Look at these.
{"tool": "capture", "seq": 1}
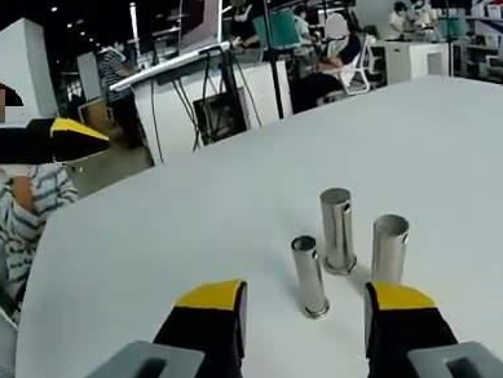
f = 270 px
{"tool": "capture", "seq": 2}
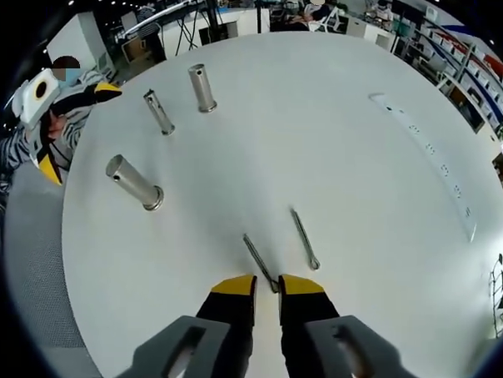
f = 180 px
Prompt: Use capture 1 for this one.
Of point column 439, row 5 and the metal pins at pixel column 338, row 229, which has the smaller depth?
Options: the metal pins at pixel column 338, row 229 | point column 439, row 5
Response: the metal pins at pixel column 338, row 229

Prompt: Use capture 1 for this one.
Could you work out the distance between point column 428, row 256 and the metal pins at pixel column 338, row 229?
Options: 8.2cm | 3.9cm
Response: 8.2cm

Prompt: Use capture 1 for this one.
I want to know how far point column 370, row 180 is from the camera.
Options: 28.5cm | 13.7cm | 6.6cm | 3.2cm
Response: 28.5cm

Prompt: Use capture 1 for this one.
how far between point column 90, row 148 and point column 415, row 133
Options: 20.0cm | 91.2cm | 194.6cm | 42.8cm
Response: 42.8cm

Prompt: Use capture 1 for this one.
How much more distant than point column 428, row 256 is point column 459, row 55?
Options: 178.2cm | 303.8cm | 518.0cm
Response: 303.8cm

